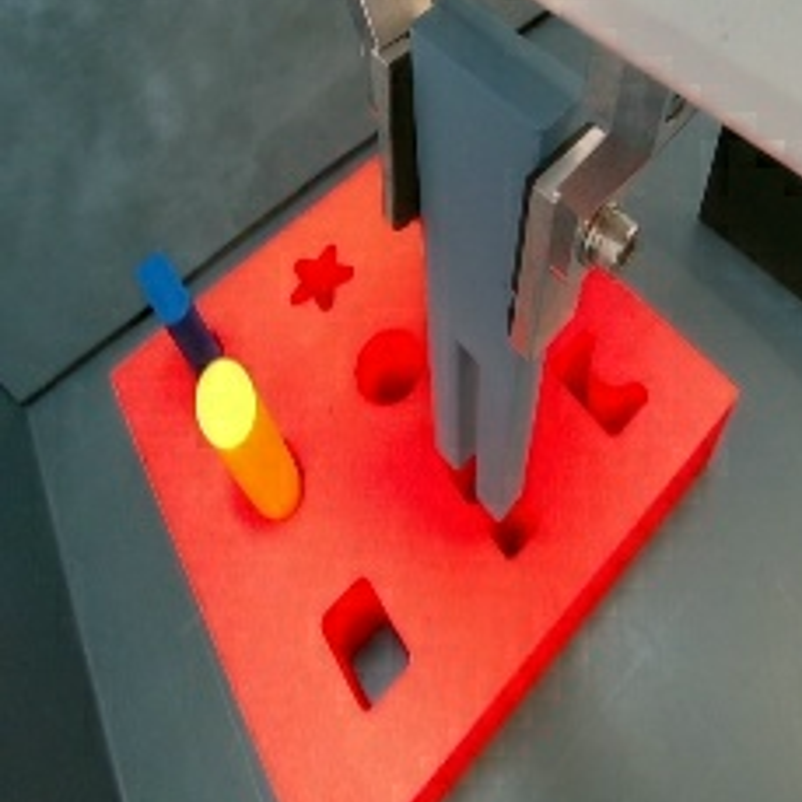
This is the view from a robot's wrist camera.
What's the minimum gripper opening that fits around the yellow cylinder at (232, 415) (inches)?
0.9in

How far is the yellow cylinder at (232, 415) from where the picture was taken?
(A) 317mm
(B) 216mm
(B)

